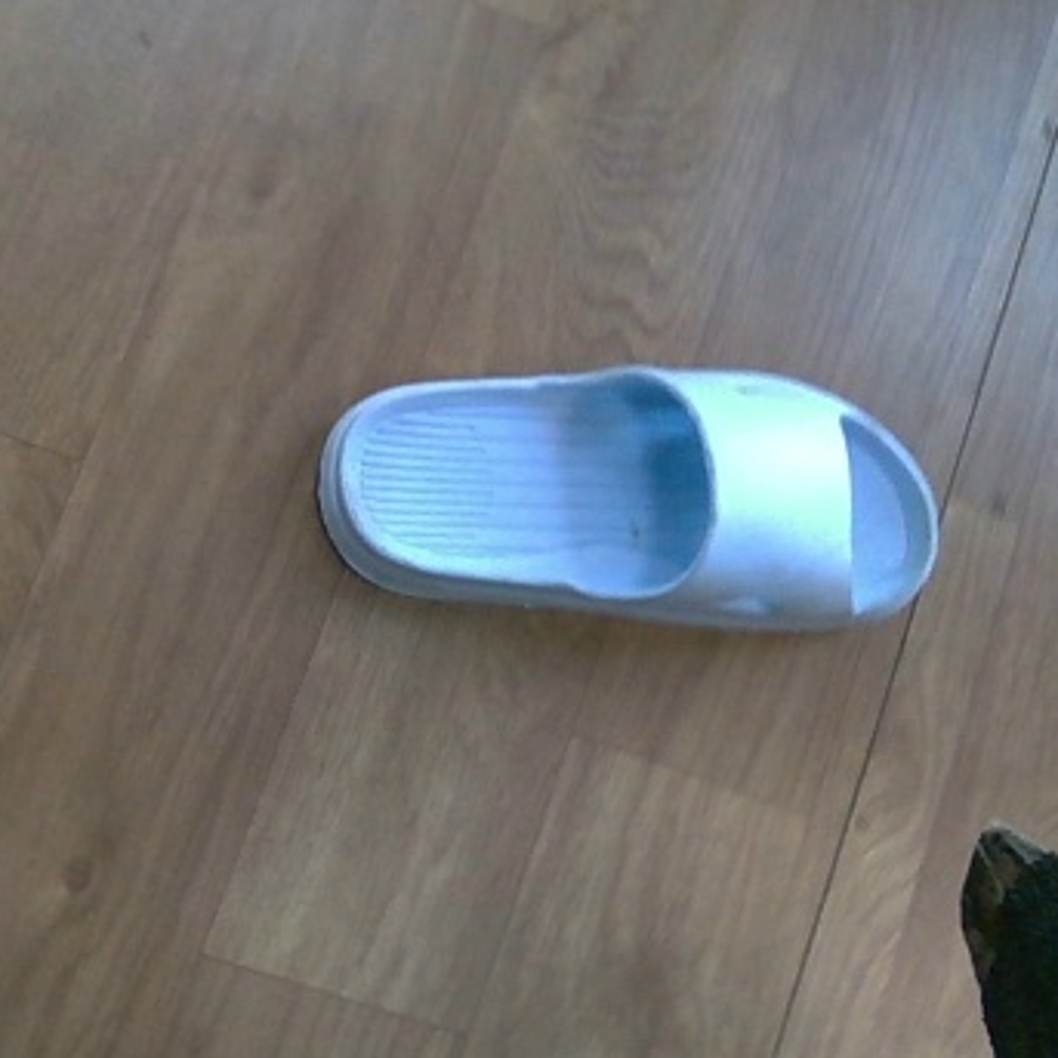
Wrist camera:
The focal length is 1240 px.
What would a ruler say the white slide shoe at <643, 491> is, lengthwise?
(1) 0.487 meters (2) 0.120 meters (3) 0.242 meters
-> 3
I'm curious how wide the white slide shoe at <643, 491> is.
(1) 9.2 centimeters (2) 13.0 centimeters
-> 1
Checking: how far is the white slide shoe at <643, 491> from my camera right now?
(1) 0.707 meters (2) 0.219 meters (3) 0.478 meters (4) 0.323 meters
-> 3
